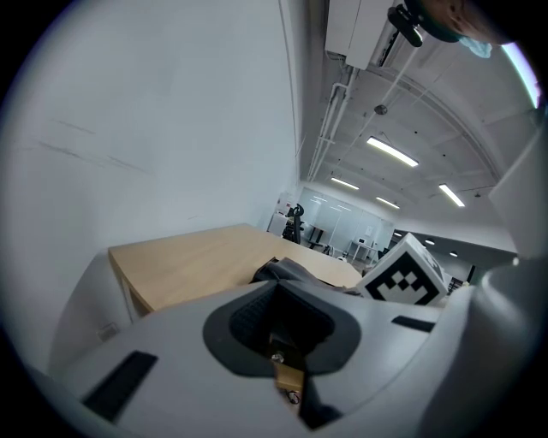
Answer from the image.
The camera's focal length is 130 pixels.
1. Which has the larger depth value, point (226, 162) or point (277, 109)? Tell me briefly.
It would be point (277, 109).
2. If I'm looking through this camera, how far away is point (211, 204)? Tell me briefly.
0.657 metres, roughly.
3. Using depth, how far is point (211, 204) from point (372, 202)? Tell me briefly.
Roughly 5.252 metres in a straight line.
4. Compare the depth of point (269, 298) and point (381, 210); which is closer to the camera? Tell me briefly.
Closer: point (269, 298)
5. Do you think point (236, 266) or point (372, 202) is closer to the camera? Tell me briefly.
Pretty sure it's point (236, 266).
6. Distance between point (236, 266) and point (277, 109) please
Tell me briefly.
Roughly 1.255 metres in a straight line.
